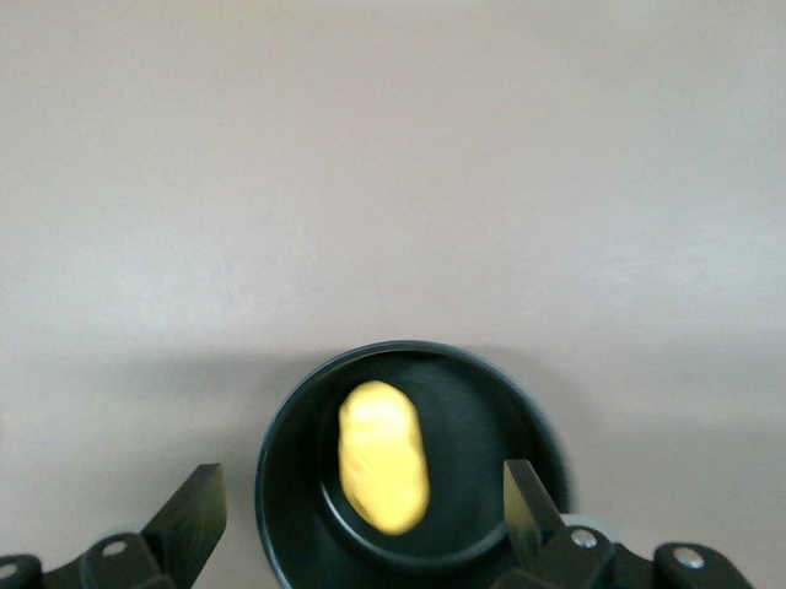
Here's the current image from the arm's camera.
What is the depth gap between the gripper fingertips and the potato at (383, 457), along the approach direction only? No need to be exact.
~0.12 m
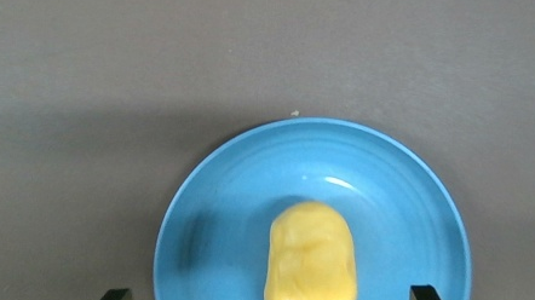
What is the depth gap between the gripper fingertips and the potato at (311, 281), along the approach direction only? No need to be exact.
~0.09 m
